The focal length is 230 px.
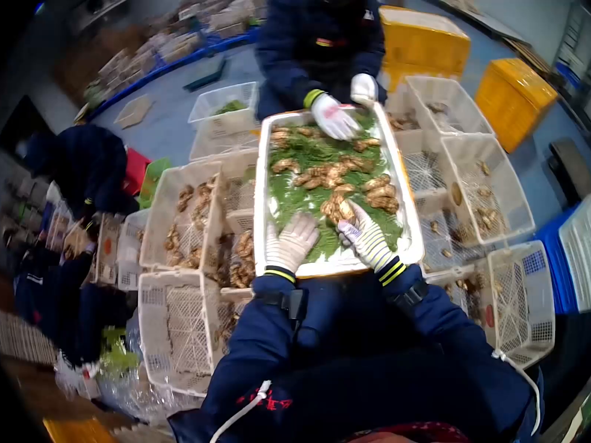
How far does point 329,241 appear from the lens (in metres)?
0.63

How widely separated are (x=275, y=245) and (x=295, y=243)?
53mm

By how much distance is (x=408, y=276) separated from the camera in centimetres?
38.4

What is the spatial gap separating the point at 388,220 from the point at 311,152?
332 millimetres

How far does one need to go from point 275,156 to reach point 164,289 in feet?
2.61

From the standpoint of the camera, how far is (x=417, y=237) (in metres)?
0.53

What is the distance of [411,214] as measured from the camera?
21.63 inches

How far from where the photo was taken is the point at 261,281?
1.637 ft

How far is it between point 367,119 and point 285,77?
0.33m

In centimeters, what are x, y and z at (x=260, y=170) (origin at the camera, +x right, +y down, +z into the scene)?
(-11.3, -16.4, 70.8)

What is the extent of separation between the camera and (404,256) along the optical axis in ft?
1.75

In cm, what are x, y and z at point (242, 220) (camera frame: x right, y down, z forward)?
(-27.2, -0.2, 112.9)

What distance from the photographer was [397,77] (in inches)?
46.91

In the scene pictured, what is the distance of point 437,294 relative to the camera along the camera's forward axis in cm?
35.7

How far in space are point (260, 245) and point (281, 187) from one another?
0.21 meters

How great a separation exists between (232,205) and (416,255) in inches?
39.25

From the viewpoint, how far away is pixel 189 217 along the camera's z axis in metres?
1.04

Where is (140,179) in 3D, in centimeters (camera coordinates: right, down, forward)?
(-116.5, -30.0, 137.2)
